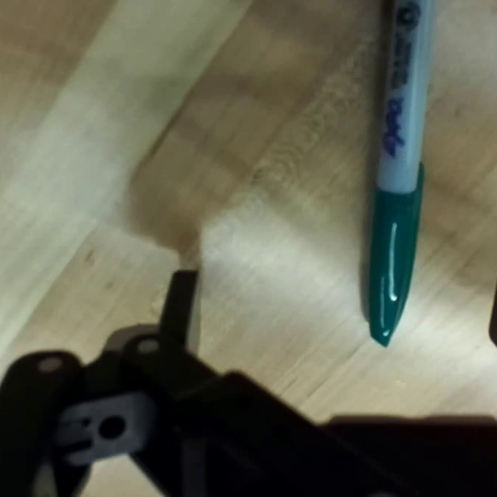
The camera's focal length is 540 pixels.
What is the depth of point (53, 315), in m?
0.167
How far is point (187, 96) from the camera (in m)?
0.139
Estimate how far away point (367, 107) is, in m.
0.141
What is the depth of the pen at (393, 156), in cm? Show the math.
Actual size ≈ 1.1 cm
Opposite edges: (377, 155), (420, 158)
Size in pixels = √((420 − 377)² + (158 − 155)²) = 43 px
Depth = focal length × actual size / size in pixels = 540 × 1.1 / 43 = 13.8 cm
